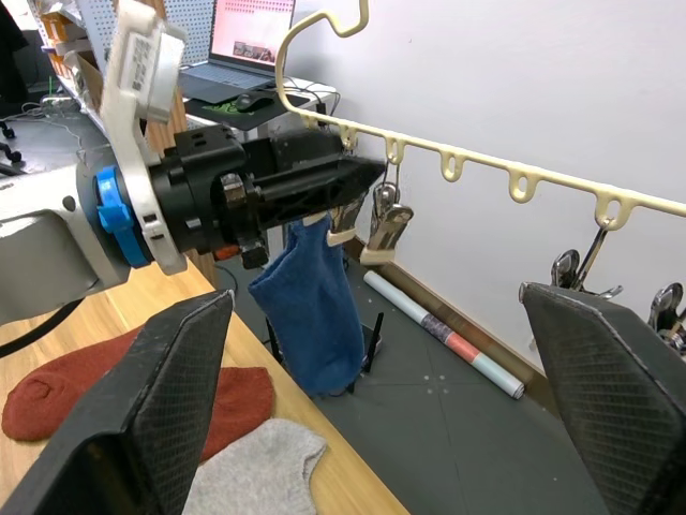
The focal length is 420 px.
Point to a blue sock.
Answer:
(315, 302)

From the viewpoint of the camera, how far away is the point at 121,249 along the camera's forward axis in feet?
0.64

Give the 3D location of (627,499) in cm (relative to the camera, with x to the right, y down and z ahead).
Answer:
(4.6, 4.0, 6.8)

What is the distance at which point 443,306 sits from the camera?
4.283 ft

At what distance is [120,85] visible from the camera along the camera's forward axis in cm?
16.9

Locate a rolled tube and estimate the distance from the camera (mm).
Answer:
[441,334], 1281 mm

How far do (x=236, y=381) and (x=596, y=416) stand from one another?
348 mm

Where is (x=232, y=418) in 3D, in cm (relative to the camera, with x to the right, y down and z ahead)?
(-9.6, 14.1, 35.8)

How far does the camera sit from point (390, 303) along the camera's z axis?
1416mm

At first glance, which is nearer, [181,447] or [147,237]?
[181,447]

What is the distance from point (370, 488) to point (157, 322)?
30.7 centimetres

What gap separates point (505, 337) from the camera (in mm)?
1199

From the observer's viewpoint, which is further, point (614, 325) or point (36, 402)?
point (36, 402)

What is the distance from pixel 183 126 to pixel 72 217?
343 mm

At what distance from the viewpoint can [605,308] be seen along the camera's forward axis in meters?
0.08

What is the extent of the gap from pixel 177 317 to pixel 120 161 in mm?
129

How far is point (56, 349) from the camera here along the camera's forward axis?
0.40 meters

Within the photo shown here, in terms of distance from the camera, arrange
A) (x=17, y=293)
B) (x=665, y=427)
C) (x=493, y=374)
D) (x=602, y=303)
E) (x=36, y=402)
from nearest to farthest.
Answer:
(x=665, y=427) → (x=602, y=303) → (x=17, y=293) → (x=36, y=402) → (x=493, y=374)

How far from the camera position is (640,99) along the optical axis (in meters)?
0.72
